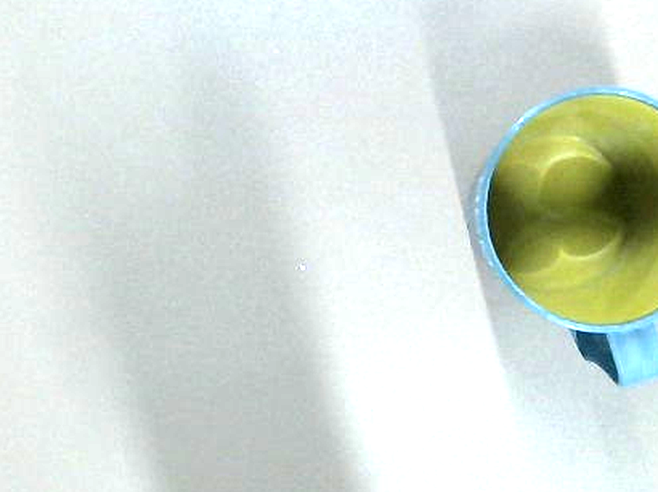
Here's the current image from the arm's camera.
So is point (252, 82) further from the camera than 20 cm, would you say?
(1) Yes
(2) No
(1)
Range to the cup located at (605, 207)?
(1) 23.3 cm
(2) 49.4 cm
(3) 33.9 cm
(3)
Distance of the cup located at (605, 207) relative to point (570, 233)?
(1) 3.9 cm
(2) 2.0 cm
(2)
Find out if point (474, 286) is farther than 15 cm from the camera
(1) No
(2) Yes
(2)
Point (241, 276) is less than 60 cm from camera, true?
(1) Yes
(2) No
(1)
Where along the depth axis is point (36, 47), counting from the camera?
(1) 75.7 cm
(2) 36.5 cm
(2)
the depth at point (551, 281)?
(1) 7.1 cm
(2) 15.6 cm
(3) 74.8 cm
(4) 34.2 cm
(4)
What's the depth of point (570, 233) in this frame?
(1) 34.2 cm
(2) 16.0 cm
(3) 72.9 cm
(1)
